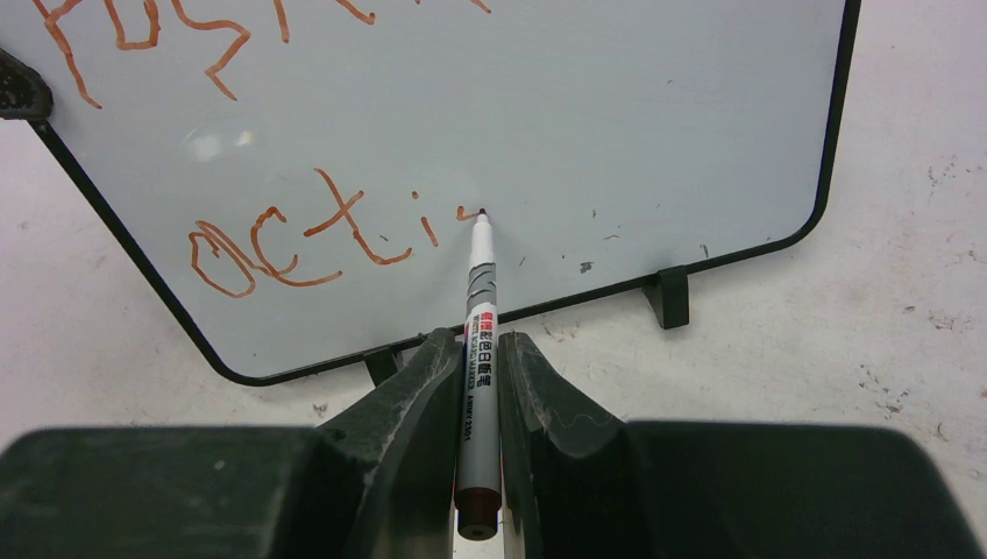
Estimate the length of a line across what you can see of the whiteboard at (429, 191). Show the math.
Actual span ≈ 30.7 cm
Endpoints: (84, 191), (824, 191)
Span in the image = 824 − 84 = 740 px
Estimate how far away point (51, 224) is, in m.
0.35
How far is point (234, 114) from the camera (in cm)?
18.1
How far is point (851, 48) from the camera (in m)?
0.19
